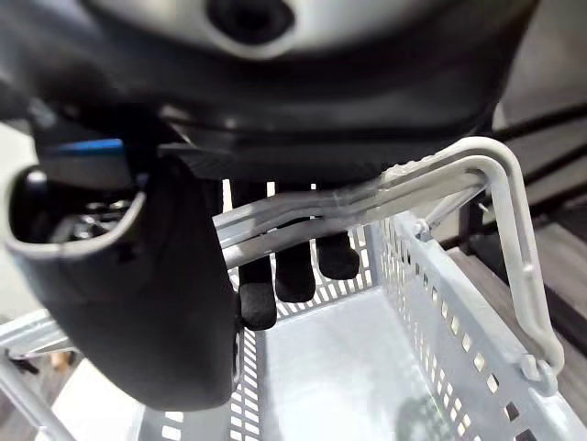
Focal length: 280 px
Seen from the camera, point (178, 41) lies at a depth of 3.9 cm.
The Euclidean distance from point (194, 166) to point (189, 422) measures 26.3 cm.
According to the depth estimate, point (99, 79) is 4.3 cm from the camera.
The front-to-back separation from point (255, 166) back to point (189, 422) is 17.2 cm.
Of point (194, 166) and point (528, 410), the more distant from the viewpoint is point (528, 410).
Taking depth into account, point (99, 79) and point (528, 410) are 21.5 cm apart.
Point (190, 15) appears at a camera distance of 3.7 cm.
